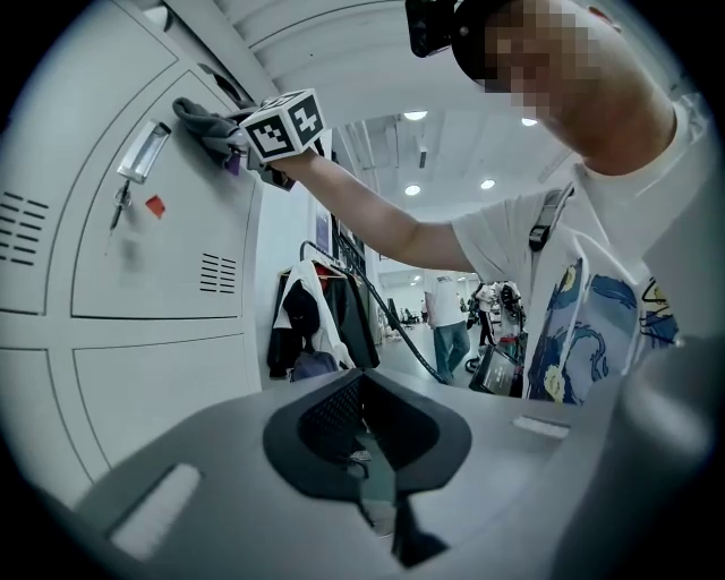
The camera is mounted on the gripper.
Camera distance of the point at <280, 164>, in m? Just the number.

0.213

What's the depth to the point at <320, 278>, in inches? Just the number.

43.2

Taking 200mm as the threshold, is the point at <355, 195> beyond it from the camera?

yes

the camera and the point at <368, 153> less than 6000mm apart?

yes

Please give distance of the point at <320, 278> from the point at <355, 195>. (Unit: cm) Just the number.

88.7

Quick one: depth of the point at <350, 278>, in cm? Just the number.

120.5

